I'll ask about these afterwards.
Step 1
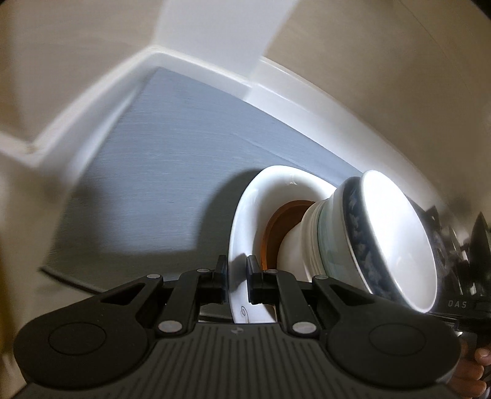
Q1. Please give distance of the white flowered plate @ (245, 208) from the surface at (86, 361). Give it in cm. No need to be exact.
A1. 14 cm

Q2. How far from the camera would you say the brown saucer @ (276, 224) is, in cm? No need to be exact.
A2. 18 cm

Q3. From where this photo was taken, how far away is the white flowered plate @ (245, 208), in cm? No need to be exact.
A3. 16 cm

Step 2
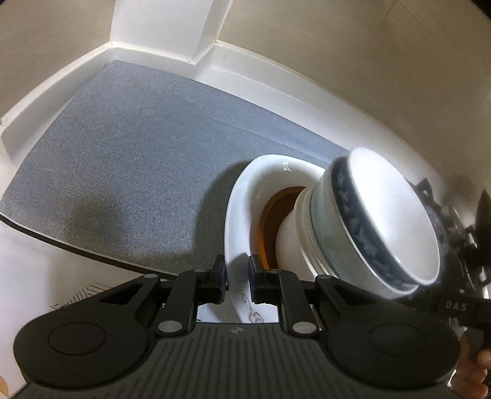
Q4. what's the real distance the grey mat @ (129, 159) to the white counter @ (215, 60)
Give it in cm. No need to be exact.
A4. 29 cm

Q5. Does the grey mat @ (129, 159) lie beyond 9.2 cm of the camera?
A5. Yes

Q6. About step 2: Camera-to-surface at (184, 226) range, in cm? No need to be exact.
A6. 18 cm

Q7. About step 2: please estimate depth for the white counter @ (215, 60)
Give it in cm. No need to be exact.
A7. 36 cm

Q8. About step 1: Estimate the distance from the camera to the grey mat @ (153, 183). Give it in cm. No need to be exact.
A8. 18 cm

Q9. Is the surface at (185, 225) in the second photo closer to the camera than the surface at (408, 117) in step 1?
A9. Yes

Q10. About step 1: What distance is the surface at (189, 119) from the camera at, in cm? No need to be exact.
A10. 23 cm

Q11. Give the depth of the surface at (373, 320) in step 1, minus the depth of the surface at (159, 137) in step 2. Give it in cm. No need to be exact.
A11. -16 cm

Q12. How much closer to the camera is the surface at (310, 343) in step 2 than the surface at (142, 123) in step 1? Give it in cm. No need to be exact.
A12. 14 cm

